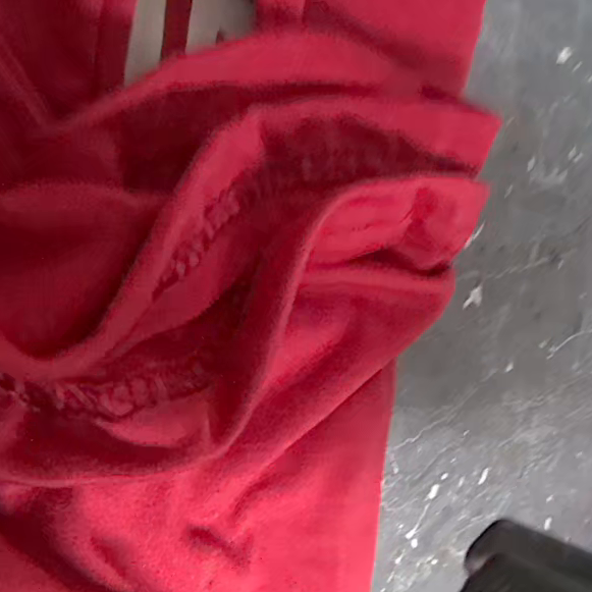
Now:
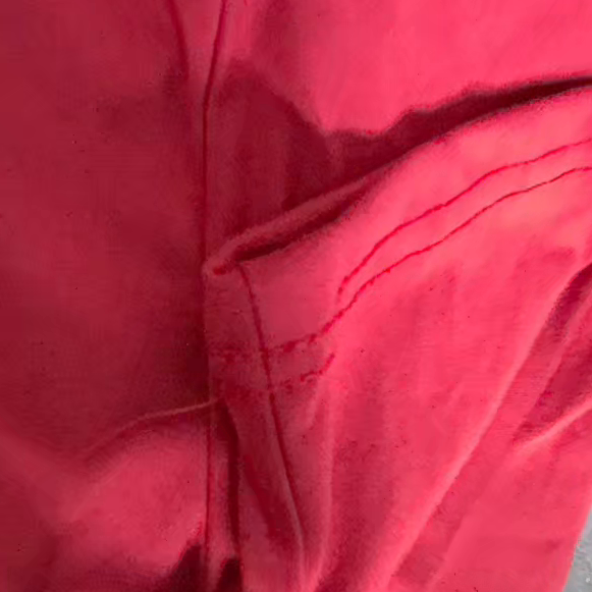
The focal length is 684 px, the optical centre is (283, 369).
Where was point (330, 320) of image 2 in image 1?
out of view
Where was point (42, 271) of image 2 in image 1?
out of view
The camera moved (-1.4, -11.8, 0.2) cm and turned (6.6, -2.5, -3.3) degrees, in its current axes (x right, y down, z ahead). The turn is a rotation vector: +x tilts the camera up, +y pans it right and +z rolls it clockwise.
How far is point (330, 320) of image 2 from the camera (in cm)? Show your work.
In image 1: out of view, so can't triangulate
Depth by eye ≈ 10.9 cm
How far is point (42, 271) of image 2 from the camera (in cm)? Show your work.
In image 1: out of view, so can't triangulate
Depth by eye ≈ 9.8 cm
